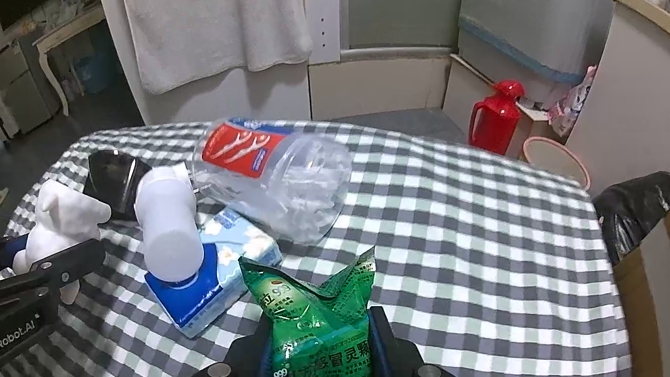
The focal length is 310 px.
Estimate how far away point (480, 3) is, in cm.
71.5
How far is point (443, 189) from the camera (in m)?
0.203
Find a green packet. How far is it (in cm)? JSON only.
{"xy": [319, 334], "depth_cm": 9.8}
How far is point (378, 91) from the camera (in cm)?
112.0
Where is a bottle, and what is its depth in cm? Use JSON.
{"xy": [283, 179], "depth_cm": 15.6}
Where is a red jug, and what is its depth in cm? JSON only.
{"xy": [491, 134], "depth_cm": 77.4}
